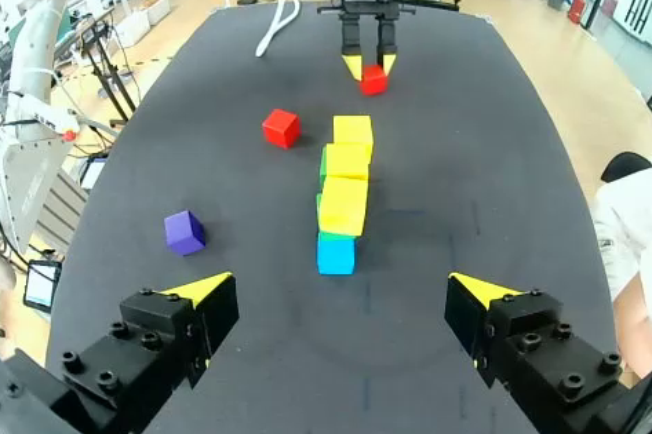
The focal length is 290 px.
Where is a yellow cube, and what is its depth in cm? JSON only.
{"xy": [345, 196], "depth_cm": 19.7}
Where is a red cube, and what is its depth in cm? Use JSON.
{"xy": [283, 124], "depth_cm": 31.6}
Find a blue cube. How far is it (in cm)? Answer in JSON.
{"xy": [335, 248], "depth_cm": 23.5}
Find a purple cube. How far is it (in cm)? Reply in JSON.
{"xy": [185, 234], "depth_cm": 23.3}
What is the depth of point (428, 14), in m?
0.57
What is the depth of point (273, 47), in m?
0.47
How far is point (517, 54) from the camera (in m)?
2.00
